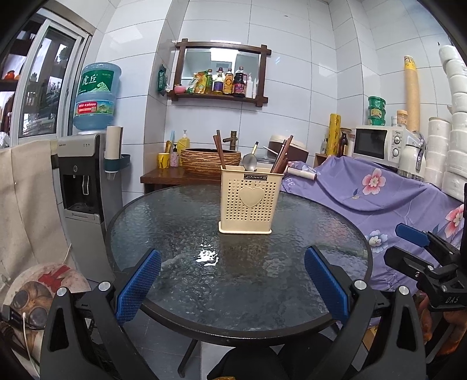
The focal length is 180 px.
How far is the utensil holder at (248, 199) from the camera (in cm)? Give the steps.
Physical span ≈ 13.3 cm
Opposite edges: (220, 199), (276, 202)
Span in the image = sqrt((276 - 220)^2 + (202 - 199)^2) = 56 px
Depth = focal length * physical span / span in the image = 180 * 13.3 / 56 = 42.8 cm
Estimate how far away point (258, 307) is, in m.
0.227
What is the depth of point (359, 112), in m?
1.044
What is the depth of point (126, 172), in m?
0.970
